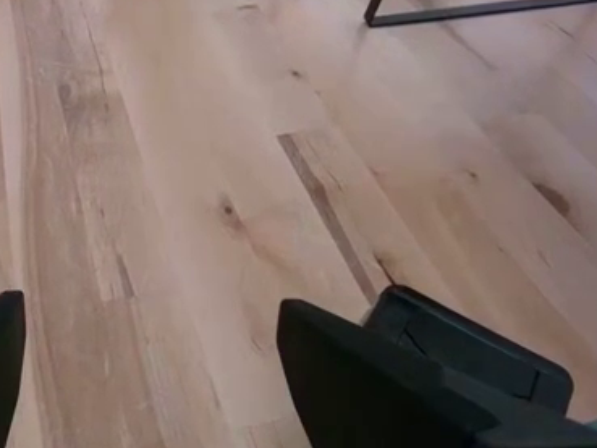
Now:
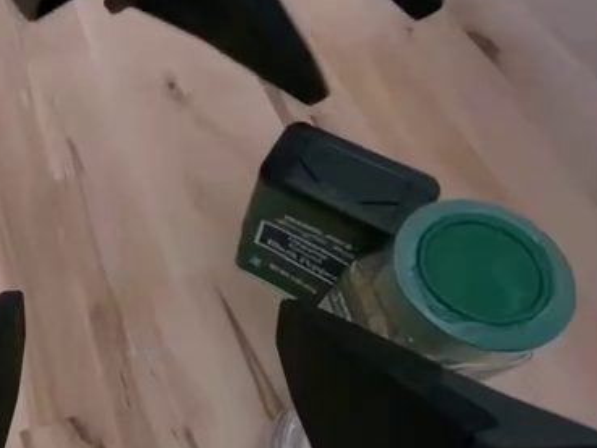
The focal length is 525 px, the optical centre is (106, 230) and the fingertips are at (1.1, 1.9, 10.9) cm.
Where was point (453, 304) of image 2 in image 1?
out of view
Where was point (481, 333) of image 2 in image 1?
out of view
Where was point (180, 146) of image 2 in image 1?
[237, 277]
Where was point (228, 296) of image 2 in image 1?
out of view
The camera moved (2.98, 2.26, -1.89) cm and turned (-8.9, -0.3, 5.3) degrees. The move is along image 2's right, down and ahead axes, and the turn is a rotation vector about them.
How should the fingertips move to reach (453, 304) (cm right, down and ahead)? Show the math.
In image 1: out of view, so can't triangulate
Depth: about 13.5 cm
Right of the camera: about 9.1 cm
Down from the camera: about 1.9 cm
From the fingertips = (right, down, depth) - fingertips = (9.1, 1.9, 13.5) - (1.1, 1.9, 10.9) = (8.0, 0.0, 2.6) cm
Is that point where the fingertips would close? no
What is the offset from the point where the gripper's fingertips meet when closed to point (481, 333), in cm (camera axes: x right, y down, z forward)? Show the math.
In image 1: out of view, so can't triangulate
Depth: about 13.2 cm
Right of the camera: about 9.6 cm
Down from the camera: about 2.6 cm
From the fingertips = (right, down, depth) - fingertips = (9.6, 2.6, 13.2) - (1.1, 1.9, 10.9) = (8.5, 0.7, 2.3) cm
Is that point where the fingertips would close? no
